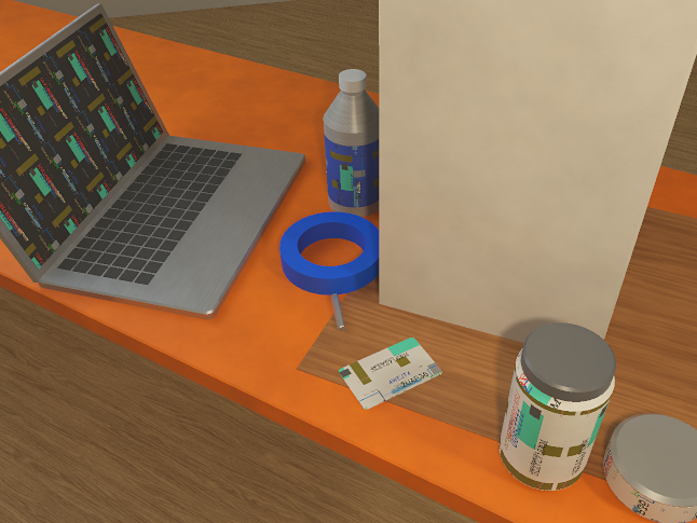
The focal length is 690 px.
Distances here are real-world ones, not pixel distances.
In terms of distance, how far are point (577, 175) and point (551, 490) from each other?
254 millimetres

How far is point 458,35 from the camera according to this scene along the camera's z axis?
0.51m

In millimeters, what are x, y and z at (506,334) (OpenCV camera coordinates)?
(157, 73, 684)

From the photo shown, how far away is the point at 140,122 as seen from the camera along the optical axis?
0.92m

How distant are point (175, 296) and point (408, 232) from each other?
0.26 m

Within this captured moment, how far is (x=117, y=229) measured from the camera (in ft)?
2.68

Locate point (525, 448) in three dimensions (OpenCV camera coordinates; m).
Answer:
(0.138, 0.145, 0.533)

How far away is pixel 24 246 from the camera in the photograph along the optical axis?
741mm

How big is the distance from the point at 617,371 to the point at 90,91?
67.5cm

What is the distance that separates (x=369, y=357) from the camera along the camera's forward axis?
673 millimetres

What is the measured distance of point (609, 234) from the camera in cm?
56.5

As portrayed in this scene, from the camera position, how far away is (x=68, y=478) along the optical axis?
1645 millimetres

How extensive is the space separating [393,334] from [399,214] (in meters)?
0.13

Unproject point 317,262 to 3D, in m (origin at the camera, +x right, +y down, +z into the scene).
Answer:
(-0.035, 0.001, 0.782)

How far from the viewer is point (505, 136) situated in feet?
1.79

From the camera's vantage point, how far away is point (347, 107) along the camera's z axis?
760 mm

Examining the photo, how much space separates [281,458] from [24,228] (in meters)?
1.07
